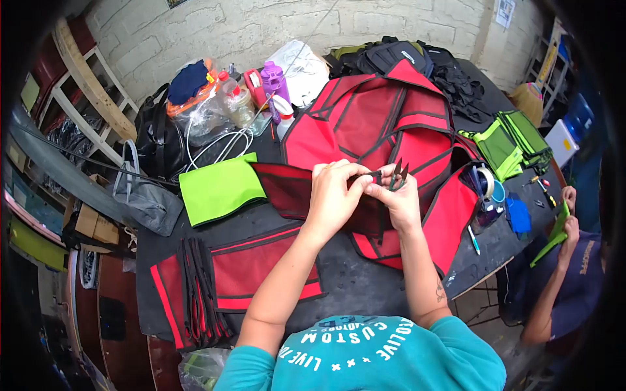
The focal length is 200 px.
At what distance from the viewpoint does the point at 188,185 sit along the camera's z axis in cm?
51.9

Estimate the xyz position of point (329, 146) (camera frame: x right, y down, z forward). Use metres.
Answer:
(0.054, -0.125, 0.516)

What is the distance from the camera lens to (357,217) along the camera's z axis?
1.496 feet

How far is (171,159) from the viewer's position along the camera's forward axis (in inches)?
21.53

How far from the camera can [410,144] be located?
0.476 metres

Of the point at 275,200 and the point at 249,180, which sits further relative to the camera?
the point at 249,180

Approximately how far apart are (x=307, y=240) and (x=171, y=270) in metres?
0.442

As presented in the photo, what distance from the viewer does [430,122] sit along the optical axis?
0.411 m

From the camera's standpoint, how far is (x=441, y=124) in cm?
40.0

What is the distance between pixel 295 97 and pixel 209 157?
0.390 meters

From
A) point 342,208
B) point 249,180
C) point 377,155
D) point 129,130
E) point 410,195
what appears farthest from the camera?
point 129,130

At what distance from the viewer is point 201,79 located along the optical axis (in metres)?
0.504

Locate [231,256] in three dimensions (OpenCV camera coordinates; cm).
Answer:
(-20.3, 16.4, 48.5)

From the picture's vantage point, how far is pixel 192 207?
0.508 meters

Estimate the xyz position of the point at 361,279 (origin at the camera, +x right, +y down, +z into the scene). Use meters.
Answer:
(0.126, 0.206, 0.441)

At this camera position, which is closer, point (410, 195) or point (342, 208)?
point (342, 208)

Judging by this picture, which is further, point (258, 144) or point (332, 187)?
point (258, 144)

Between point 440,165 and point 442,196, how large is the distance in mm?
72

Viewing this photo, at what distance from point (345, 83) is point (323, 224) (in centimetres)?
50.0

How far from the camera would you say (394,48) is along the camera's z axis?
0.525 metres

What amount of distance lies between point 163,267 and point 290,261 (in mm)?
446

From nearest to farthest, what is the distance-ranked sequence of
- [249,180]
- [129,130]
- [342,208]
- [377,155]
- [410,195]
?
[342,208] → [410,195] → [377,155] → [249,180] → [129,130]

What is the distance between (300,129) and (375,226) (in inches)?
12.49
